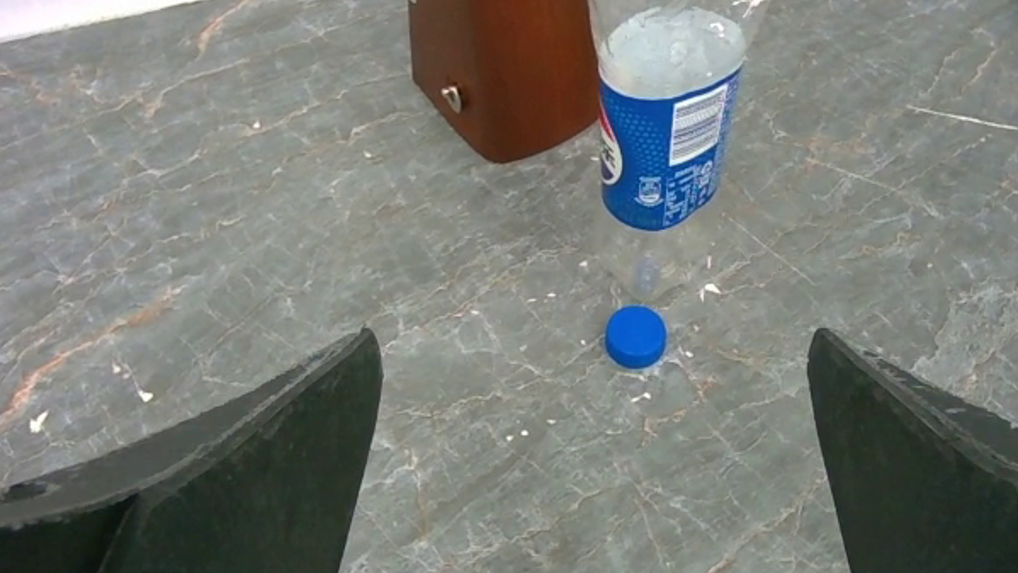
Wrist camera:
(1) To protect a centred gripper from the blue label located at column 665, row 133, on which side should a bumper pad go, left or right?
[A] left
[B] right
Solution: [B]
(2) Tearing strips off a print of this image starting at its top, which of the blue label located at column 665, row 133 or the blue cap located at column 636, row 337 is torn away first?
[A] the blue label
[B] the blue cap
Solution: [A]
